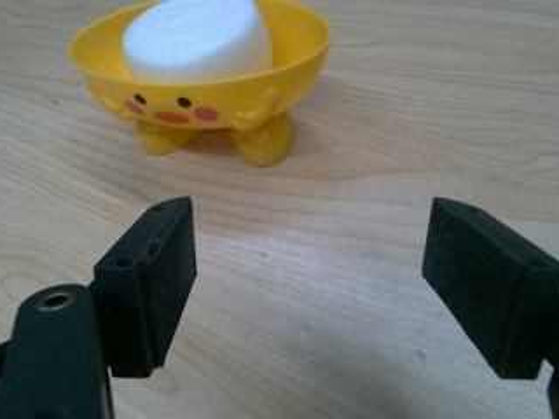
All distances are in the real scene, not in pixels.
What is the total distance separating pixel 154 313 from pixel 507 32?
266 mm

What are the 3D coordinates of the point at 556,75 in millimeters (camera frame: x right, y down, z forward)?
(151, -73, 206)

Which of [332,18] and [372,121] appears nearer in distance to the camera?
[372,121]

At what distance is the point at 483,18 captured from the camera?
0.247 metres

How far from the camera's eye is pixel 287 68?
0.147m

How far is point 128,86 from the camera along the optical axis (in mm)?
156

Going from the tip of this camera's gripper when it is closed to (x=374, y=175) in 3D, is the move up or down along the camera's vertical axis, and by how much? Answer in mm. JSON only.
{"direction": "up", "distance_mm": 23}

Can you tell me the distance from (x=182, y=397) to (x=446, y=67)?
219 millimetres

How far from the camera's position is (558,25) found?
0.761 ft

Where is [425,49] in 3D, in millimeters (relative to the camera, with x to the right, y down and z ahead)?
(90, -99, 235)

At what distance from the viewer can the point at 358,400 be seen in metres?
0.126

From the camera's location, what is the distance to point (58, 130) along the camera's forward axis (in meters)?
0.236

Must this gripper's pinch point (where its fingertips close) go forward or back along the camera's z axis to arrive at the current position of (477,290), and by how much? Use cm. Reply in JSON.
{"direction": "back", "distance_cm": 3.2}

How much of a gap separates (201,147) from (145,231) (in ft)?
0.439

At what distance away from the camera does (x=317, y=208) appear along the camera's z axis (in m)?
0.174

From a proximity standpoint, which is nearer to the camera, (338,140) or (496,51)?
(338,140)

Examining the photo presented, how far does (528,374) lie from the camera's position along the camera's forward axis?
0.073 meters

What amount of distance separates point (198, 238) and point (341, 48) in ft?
0.524

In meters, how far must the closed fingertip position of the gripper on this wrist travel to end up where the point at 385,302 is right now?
0.053

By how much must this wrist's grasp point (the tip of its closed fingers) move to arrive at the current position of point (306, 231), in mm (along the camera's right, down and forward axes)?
(3, 3, 55)

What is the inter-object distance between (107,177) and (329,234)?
4.93 inches

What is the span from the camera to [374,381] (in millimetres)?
128

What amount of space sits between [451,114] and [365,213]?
0.259 ft

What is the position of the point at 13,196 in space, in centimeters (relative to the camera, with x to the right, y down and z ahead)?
(-14.6, -0.7, 20.6)

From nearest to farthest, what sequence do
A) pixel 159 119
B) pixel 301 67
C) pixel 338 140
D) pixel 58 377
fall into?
1. pixel 58 377
2. pixel 301 67
3. pixel 159 119
4. pixel 338 140

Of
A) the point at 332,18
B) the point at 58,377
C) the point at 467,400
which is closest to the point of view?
the point at 58,377
